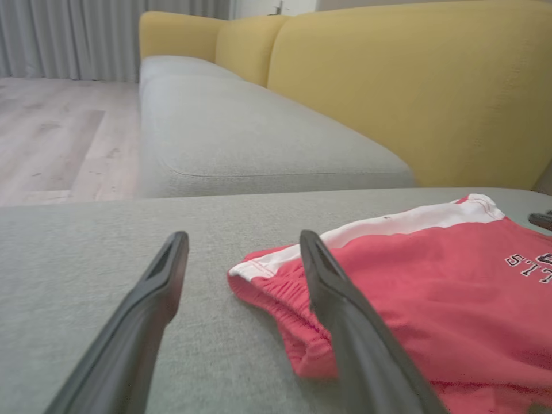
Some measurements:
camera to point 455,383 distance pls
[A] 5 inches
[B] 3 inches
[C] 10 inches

[A]

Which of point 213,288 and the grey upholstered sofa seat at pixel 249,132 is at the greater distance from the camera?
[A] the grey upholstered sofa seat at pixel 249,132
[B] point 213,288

[A]

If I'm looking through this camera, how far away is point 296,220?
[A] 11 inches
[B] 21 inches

[A]

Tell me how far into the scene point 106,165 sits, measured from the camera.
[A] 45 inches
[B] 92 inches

[A]

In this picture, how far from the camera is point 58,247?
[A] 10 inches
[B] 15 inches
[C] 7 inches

[C]

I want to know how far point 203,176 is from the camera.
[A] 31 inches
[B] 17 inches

[B]

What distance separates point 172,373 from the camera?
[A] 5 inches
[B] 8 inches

[A]

